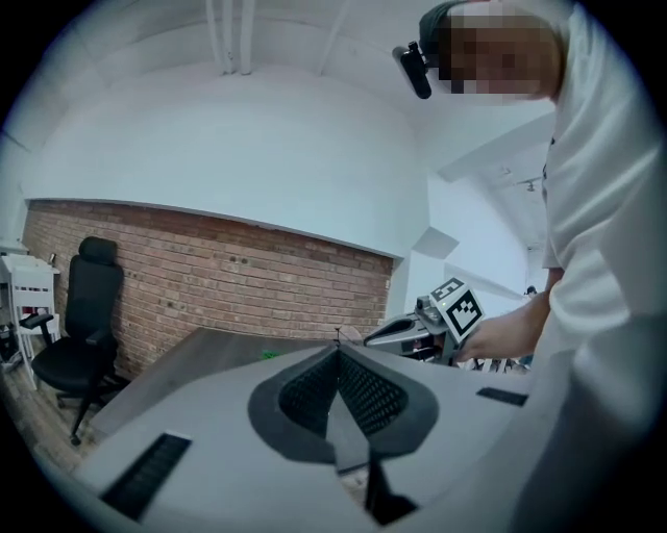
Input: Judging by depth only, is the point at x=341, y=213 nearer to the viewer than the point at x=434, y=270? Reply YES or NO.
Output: YES
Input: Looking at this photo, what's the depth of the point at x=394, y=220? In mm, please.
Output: 1090
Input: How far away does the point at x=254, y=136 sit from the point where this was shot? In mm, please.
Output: 794
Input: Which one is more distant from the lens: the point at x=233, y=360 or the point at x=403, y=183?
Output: point at x=403, y=183
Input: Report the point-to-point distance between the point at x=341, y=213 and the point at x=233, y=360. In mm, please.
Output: 975
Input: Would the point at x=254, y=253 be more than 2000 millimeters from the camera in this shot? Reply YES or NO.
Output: NO
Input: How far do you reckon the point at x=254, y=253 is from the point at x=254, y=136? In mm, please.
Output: 779
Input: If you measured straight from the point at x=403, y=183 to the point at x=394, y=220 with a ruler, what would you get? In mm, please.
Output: 369
